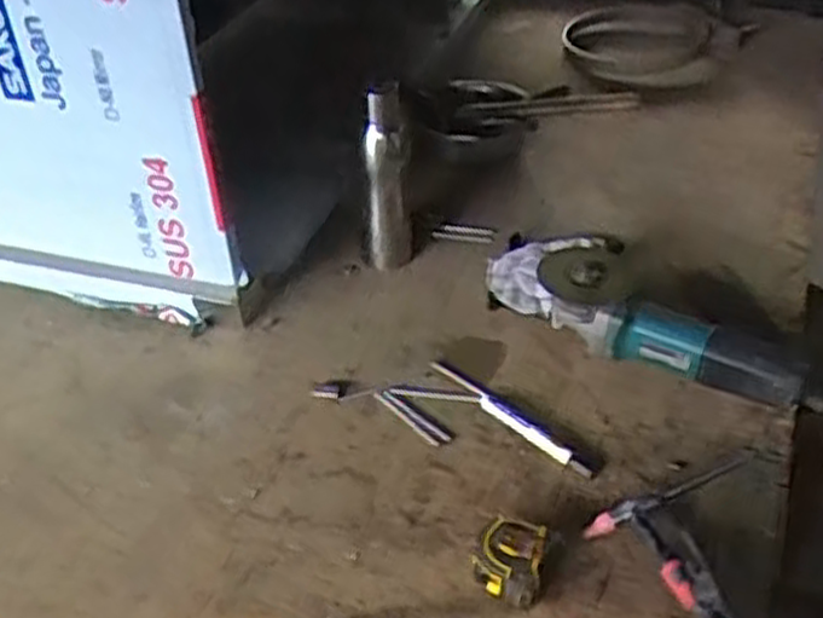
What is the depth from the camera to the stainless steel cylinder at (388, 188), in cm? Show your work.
Edge pixels: (384, 82), (389, 270)
Real span across the view ≈ 22.4 cm
Span in the image = √((389 − 384)² + (270 − 82)²) = 188 px
Focal length ≈ 920 px
Distance from the camera = focal length × real span / span in the image = 920 × 22.4 / 188 = 109.6 cm
